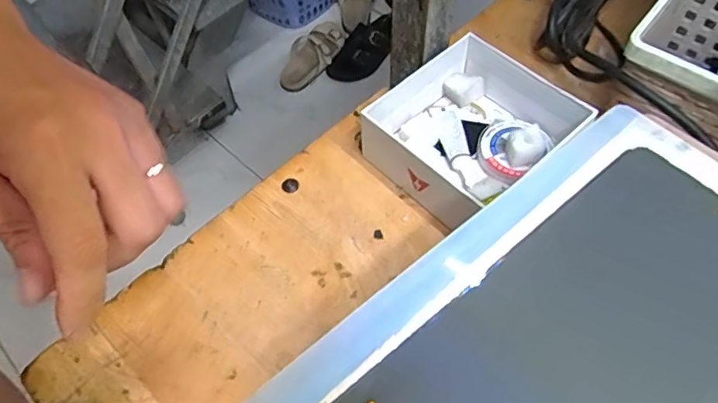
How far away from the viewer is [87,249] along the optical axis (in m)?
0.218

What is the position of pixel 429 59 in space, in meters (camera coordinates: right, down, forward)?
(0.047, -0.093, 0.361)

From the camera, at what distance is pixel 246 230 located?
345 mm

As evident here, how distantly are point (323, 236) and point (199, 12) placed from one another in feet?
2.346

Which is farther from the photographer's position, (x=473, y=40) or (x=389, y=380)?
(x=473, y=40)

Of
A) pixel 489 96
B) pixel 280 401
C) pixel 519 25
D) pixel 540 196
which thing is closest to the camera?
pixel 280 401

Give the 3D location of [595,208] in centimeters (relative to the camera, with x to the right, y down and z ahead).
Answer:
(8.1, 0.3, 18.8)

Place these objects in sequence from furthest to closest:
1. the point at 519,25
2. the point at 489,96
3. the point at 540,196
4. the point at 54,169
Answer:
the point at 519,25
the point at 489,96
the point at 54,169
the point at 540,196

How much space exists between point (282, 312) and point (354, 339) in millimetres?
157

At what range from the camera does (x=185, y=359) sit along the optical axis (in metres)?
0.303

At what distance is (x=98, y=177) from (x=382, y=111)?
0.600 ft

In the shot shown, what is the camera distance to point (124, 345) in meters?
0.308

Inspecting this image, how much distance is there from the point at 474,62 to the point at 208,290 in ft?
0.757

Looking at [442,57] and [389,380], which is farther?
[442,57]

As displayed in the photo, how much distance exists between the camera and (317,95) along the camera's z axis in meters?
1.341

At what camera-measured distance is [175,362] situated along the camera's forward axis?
0.303 m

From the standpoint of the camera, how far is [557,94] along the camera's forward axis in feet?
1.099

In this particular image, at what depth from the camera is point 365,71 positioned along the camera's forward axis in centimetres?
134.0

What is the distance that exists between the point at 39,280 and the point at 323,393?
0.475 feet

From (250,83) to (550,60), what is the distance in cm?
109.0

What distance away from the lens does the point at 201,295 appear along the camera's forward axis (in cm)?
32.3

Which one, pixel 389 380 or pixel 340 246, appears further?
pixel 340 246

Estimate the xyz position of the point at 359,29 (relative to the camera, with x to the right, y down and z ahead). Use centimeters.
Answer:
(0.1, -42.8, 137.2)
